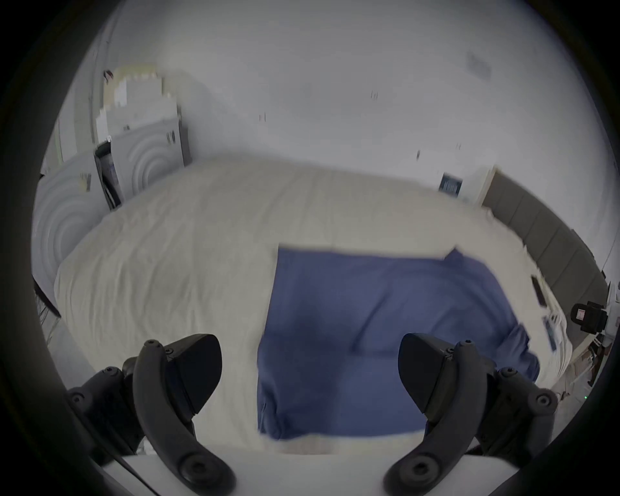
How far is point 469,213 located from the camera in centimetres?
74.3

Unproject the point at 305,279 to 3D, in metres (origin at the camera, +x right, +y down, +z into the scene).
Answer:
(-0.009, 0.060, 0.352)

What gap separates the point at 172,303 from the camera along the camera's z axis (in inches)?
10.57

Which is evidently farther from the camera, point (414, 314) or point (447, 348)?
point (414, 314)

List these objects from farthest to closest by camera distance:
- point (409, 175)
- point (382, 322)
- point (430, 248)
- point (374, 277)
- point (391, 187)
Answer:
1. point (409, 175)
2. point (391, 187)
3. point (430, 248)
4. point (374, 277)
5. point (382, 322)

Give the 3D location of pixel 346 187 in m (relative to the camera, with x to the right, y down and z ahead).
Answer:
(0.151, -0.255, 0.730)

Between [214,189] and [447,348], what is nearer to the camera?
[447,348]

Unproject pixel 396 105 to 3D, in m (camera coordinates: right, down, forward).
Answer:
(0.488, -0.815, 0.755)

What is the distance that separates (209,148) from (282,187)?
89.2 centimetres

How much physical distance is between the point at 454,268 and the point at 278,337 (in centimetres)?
47.4

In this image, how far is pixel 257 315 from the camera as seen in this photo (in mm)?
284

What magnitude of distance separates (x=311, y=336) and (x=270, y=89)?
4.021 ft

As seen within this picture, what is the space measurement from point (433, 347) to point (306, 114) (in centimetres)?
116.6

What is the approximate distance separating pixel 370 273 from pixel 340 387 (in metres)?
0.236

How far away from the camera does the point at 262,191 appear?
0.631m

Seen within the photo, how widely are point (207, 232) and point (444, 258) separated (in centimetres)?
65.5

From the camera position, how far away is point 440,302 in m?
0.326

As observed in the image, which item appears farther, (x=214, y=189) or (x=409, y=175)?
(x=409, y=175)

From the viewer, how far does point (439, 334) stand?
27.0cm

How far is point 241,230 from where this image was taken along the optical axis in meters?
0.443

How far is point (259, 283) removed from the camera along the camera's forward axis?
335 mm

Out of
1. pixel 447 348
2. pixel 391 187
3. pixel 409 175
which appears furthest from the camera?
pixel 409 175

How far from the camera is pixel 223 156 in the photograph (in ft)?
3.432
